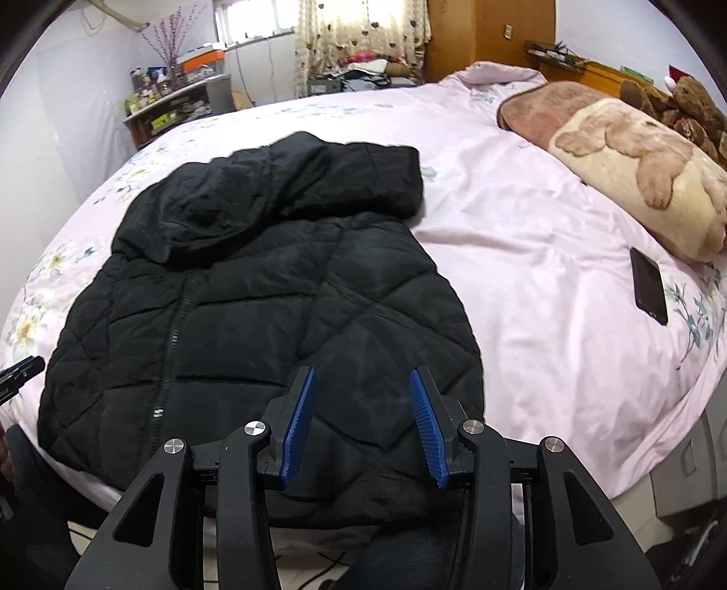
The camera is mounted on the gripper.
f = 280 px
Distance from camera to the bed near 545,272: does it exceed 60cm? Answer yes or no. no
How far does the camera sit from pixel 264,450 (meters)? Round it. ~0.07m
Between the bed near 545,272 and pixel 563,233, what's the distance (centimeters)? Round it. ~11cm
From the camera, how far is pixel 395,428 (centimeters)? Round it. ~14cm
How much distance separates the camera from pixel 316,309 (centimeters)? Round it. ~22cm
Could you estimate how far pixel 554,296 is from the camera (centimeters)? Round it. ~25cm
